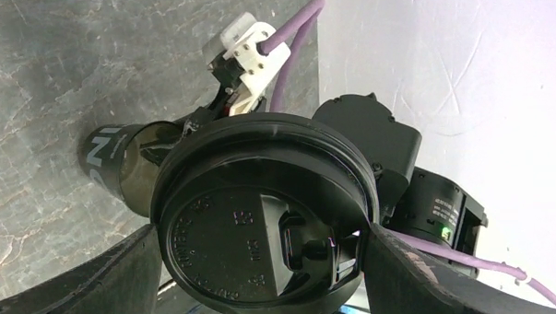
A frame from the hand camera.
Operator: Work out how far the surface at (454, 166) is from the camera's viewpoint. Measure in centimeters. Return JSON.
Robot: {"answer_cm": 73.6}
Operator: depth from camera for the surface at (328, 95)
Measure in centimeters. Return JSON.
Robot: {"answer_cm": 82.9}
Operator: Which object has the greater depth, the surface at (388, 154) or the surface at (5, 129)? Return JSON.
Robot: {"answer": "surface at (5, 129)"}
